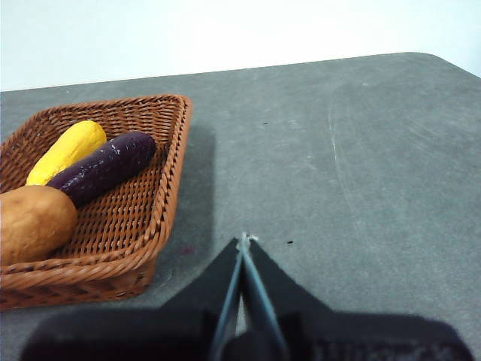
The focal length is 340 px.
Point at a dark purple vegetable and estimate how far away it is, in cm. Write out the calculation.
Pixel: (128, 153)
Edge pixels: (94, 152), (114, 186)
Apparent span = √((114 − 94)² + (186 − 152)²) = 39 px
Actual span ≈ 3.9 cm
Depth = focal length × actual span ÷ apparent span = 340 × 3.9 ÷ 39 = 34.0 cm
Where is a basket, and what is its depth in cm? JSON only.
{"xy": [106, 263], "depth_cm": 20.3}
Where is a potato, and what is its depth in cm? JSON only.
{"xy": [39, 214], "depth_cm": 25.1}
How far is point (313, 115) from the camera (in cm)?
49.6
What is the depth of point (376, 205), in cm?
32.2
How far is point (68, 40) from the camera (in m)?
0.651
